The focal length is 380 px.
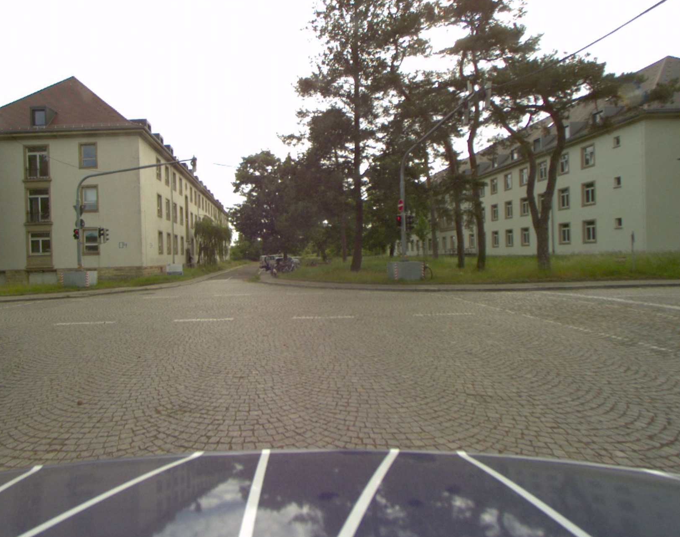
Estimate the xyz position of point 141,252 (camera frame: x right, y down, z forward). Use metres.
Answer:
(-16.01, -1.24, 27.95)

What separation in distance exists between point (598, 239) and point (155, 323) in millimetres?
41247

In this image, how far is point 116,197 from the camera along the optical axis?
27369 millimetres

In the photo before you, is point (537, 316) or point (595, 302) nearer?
point (537, 316)

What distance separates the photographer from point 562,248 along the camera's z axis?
4412 cm

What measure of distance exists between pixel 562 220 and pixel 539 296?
32497mm

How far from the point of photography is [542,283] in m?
19.2

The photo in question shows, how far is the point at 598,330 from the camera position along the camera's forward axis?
9.18 metres

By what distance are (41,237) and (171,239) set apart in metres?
12.0

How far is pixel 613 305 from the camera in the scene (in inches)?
502

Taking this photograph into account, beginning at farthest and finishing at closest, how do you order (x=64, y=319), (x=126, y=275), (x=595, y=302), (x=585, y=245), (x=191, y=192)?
(x=191, y=192) → (x=585, y=245) → (x=126, y=275) → (x=595, y=302) → (x=64, y=319)

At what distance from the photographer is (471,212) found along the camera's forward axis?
21.6 metres

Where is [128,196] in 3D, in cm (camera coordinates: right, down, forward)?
(-1704, -578, 2756)

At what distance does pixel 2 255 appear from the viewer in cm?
2581

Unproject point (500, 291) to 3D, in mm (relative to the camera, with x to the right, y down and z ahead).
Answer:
(6232, 931, 17234)

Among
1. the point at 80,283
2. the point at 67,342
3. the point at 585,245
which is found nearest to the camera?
the point at 67,342

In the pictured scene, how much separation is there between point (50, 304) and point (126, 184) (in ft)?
57.4

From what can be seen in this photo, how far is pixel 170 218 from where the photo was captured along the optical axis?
36.0m

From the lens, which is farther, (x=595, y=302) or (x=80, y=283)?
(x=80, y=283)

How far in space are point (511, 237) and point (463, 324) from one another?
46536 mm

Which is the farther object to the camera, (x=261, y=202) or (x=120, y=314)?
(x=261, y=202)

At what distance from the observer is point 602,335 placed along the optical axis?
8.60 meters

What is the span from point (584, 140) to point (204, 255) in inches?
1821
